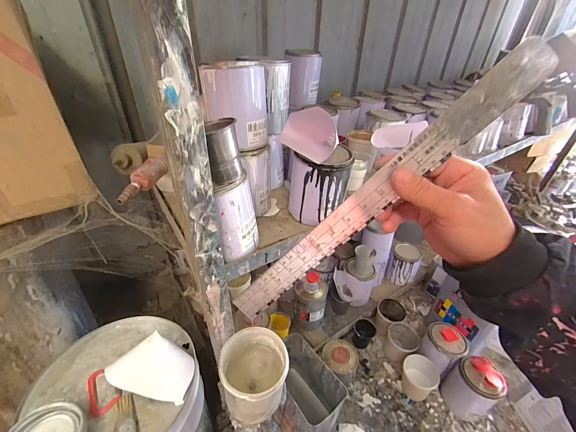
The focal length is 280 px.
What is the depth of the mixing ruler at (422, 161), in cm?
25.5
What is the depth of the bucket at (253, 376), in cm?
40.9
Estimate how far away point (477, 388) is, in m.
0.701
